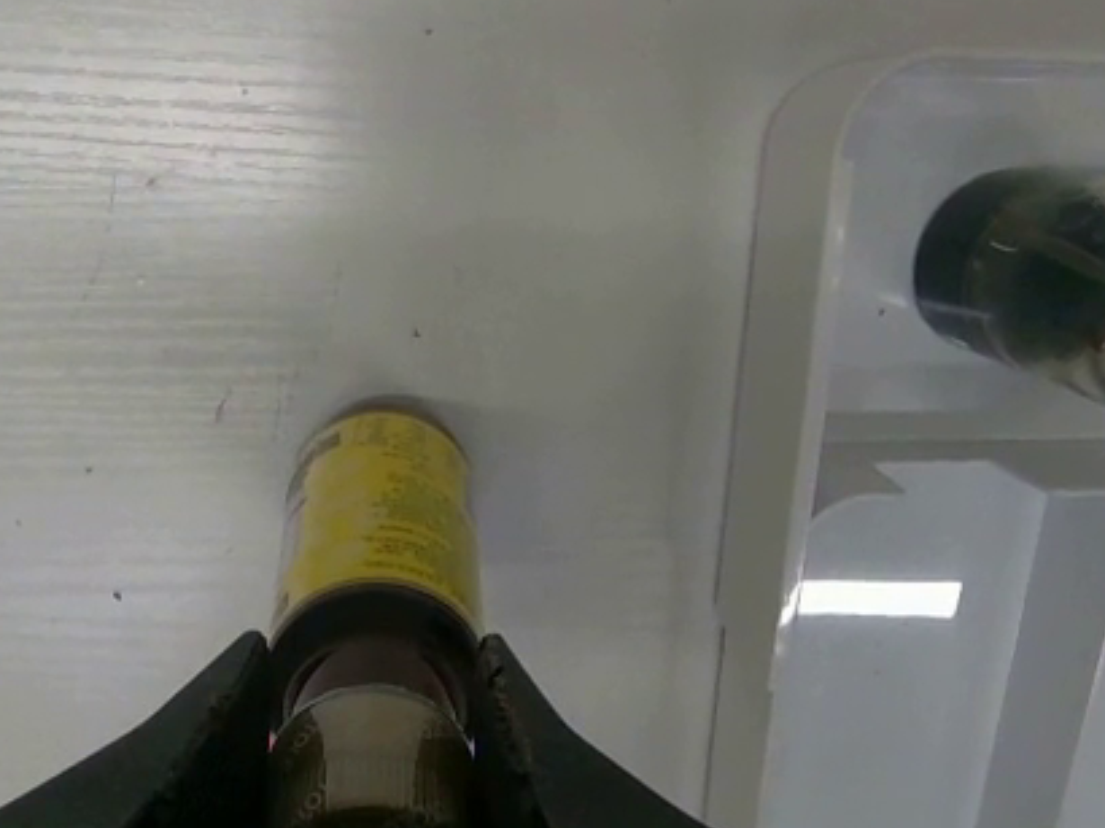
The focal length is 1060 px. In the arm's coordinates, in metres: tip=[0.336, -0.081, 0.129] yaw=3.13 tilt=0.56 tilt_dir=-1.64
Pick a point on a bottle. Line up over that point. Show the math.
Bottle: at (381, 559)
Where the gripper would land: (371, 443)
Offset right in the picture: about 0.001 m
Offset up in the picture: about 0.008 m (measured in the arm's xy plane; from this camera angle, the point appears below the landing spot)
Picture right, in the arm's axes = (cos(yaw), sin(yaw)) = (cos(3.13), sin(3.13)) = (-1.000, 0.012)
Picture up, in the arm's axes = (-sin(yaw), cos(yaw)) = (-0.012, -1.000)
Move = offset right * picture right + offset up * picture up = 0.001 * (-1.000, 0.012) + 0.008 * (-0.012, -1.000) = (-0.001, -0.008) m
Goal = tip + move = (0.336, -0.081) + (-0.001, -0.008) = (0.335, -0.089) m
Distance to move = sqrt((-0.001)^2 + (-0.008)^2) = 0.008 m
Lined up before the move (within 0.02 m)? 0.008 < 0.02, so yes
